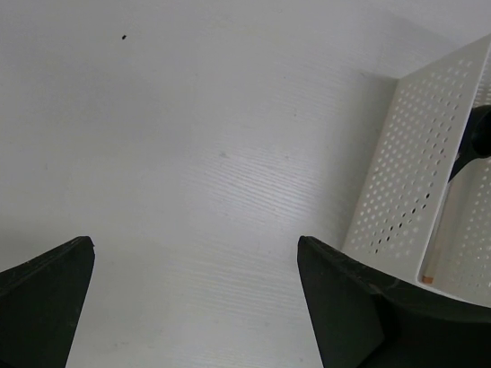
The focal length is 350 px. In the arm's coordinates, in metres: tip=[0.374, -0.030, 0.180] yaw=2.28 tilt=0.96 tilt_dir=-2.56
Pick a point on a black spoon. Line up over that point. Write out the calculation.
Black spoon: pixel (476, 142)
Where the gripper would land: (166, 234)
Offset right in the image ≈ 0.282 m
Offset up in the image ≈ 0.082 m
Image right, in the arm's axes = (cos(yaw), sin(yaw)) = (cos(2.28), sin(2.28)) = (-0.651, 0.759)
Image up, in the arm's axes = (-sin(yaw), cos(yaw)) = (-0.759, -0.651)
Move = offset right * image right + offset up * image up = 0.282 * (-0.651, 0.759) + 0.082 * (-0.759, -0.651) = (-0.246, 0.161) m
New position = tip + move = (0.374, -0.030) + (-0.246, 0.161) = (0.128, 0.131) m
Length of the move = sqrt((-0.246)^2 + 0.161^2) = 0.294 m
Lined up before the move (within 0.02 m)? 0.294 >= 0.02, so no
